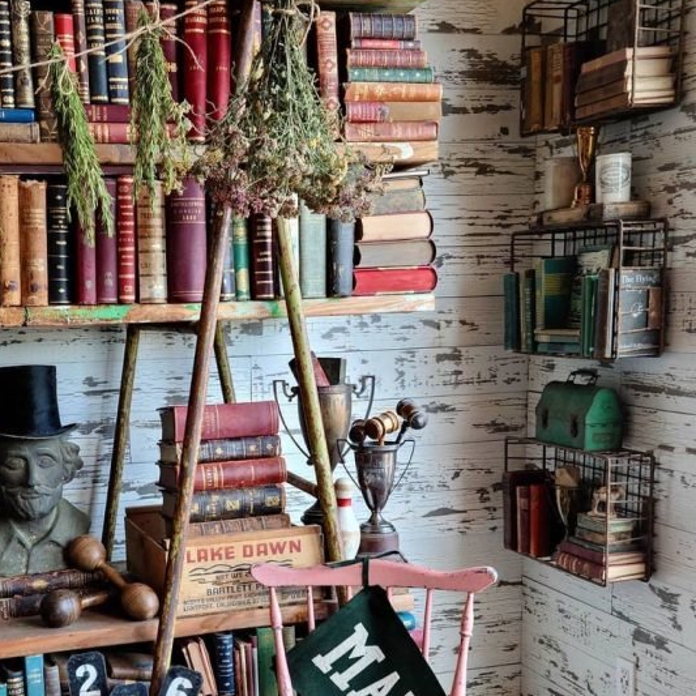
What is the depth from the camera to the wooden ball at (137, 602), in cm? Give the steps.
Edges: (119, 601), (159, 601)
Physical span parallel to the image plane ≈ 8.5 cm
Span in the image = 159 − 119 = 40 px
Focal length ≈ 1070 px
Depth = focal length × physical span ÷ span in the image = 1070 × 8.5 ÷ 40 = 227.4 cm
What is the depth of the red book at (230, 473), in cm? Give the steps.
Edges: (158, 480), (286, 469)
Physical span parallel to the image plane ≈ 28.1 cm
Span in the image = √((286 − 158)² + (480 − 469)²) = 128 px
Depth = focal length × physical span ÷ span in the image = 1070 × 28.1 ÷ 128 = 234.9 cm
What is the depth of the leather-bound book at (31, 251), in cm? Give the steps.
Edges: (32, 179), (35, 307)
Physical span parallel to the image plane ≈ 26.2 cm
Span in the image = √((35 − 32)² + (307 − 179)²) = 128 px
Depth = focal length × physical span ÷ span in the image = 1070 × 26.2 ÷ 128 = 219.0 cm
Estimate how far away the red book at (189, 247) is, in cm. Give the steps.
Edges: (185, 177), (185, 304)
Physical span parallel to the image plane ≈ 26.7 cm
Span in the image = 304 − 177 = 127 px
Depth = focal length × physical span ÷ span in the image = 1070 × 26.7 ÷ 127 = 225.0 cm
